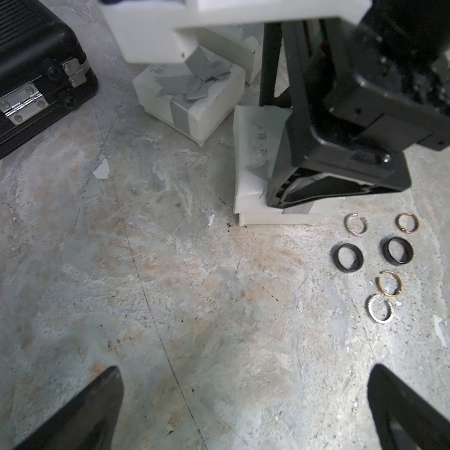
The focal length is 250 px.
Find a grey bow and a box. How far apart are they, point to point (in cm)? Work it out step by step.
Grey bow: pixel (191, 85), depth ≈ 22.0 cm
Box: pixel (194, 116), depth ≈ 21.4 cm
Difference in the image plane ≈ 2.8 cm
Depth difference = 22.0 − 21.4 = 0.6 cm
Straight-line distance = √(difference in the image plane² + depth difference²) = √(2.8² + 0.6²) = 2.9 cm
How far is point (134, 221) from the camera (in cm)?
22.0
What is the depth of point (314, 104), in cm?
9.1
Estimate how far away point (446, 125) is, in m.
0.087
